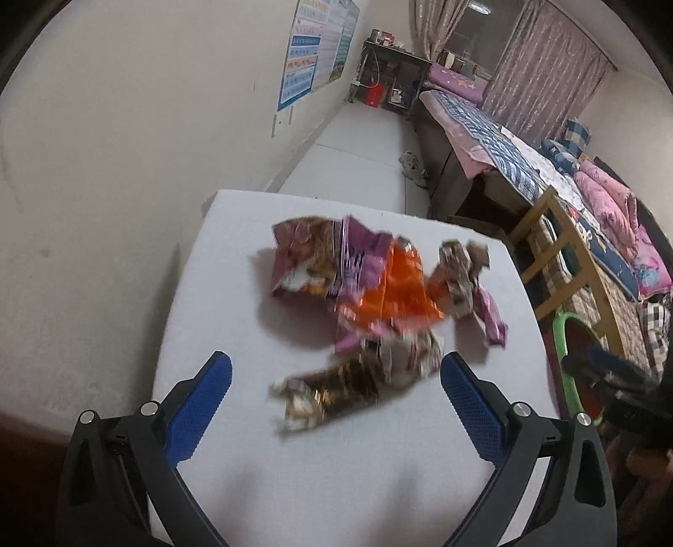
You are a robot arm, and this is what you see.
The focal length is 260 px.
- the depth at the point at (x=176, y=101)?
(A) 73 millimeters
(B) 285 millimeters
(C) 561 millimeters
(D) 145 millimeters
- (B)
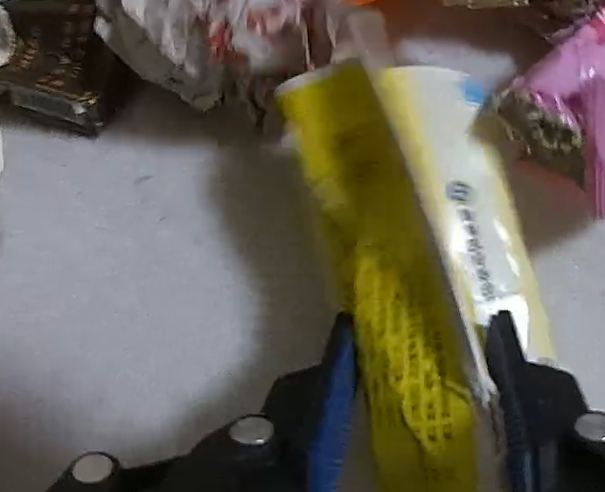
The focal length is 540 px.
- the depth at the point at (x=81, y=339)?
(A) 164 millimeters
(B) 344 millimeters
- (A)
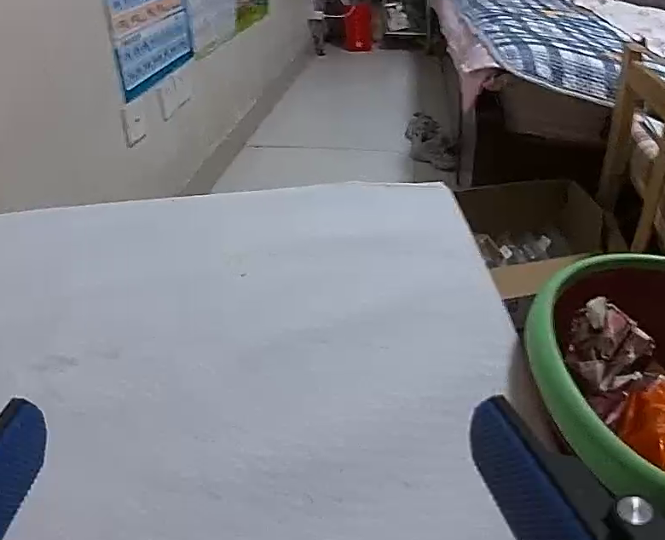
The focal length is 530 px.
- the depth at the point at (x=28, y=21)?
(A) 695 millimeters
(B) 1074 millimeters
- (A)
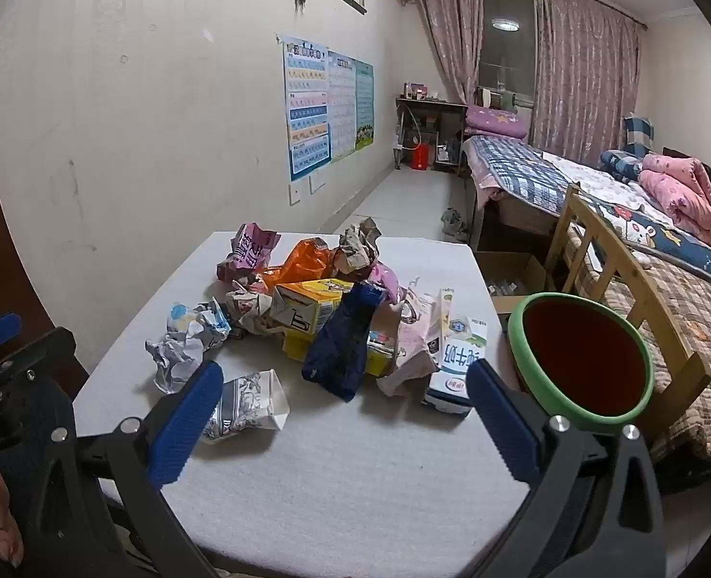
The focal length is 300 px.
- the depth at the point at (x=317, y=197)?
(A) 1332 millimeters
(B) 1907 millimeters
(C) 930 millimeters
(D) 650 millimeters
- (A)
